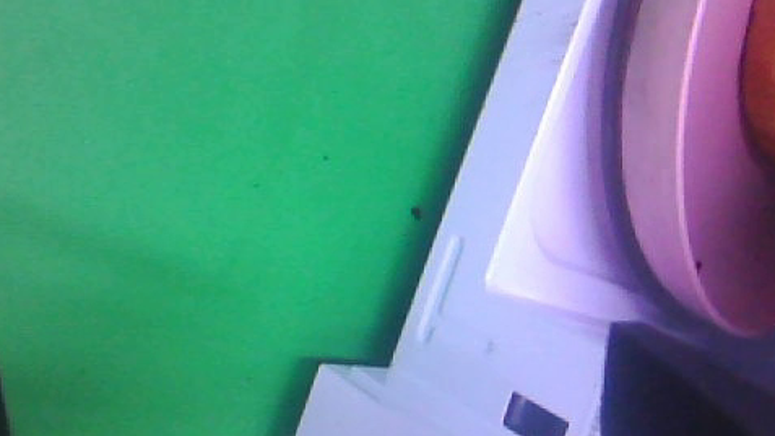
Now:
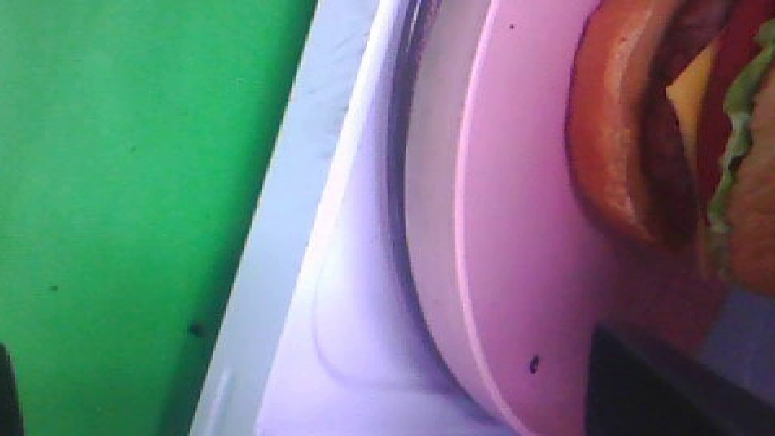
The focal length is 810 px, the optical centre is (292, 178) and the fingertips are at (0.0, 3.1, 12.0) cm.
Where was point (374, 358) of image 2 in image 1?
[575, 248]
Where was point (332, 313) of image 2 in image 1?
[547, 200]
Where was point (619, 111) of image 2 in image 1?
out of view
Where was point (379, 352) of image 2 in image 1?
[578, 244]
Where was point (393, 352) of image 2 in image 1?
[589, 245]
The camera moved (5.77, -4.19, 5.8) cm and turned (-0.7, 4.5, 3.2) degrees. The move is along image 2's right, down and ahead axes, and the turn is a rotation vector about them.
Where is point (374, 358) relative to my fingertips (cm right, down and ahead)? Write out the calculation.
Match in image 1: (575, 248)
Lens distortion: small
Corrected for the turn = (575, 248) rotated by (0.7, -4.5, -3.2) degrees = (508, 223)
Shift in y = 223 - 358 = -135 px
Pixels from centre = 223 - 178 = 45 px
Depth = (focal length * move down - pixels from centre * move ahead) / shift = (810 * (-4.19) - 45 * 5.8) / (-135) = (-3393.9 - 261) / (-135) = -3654.9 / (-135) = 27.1 cm
Right of the camera = (x - centre x) * depth / focal length = (374 - 292) * 27.1 / 810 = 2.7 cm
Down from the camera = (y - centre y) * depth / focal length = (358 - 178) * 27.1 / 810 = 6.0 cm
Offset = (right, down, depth) - fingertips = (2.7, 6.0, 27.1) - (0.0, 3.1, 12.0) = (2.7, 2.9, 15.1) cm
Would closing now pinch that exact spot? no
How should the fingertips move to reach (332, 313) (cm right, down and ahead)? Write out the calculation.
Match in image 1: (547, 200)
Lens distortion: small
Corrected for the turn = (547, 200) rotated by (0.7, -4.5, -3.2) degrees = (479, 178)
Shift in x = 479 - 332 = 147 px
Pixels from centre = 479 - 292 = 187 px
Depth = (focal length * move right - pixels from centre * move ahead) / shift = (810 * 5.77 - 187 * 5.8) / 147 = (4673.7 - 1084.6) / 147 = 3589.1 / 147 = 24.4 cm
Right of the camera = (x - centre x) * depth / focal length = (332 - 292) * 24.4 / 810 = 1.2 cm
Down from the camera = (y - centre y) * depth / focal length = (313 - 178) * 24.4 / 810 = 4.1 cm
Offset = (right, down, depth) - fingertips = (1.2, 4.1, 24.4) - (0.0, 3.1, 12.0) = (1.2, 1.0, 12.4) cm
Would closing now pinch that exact spot? no
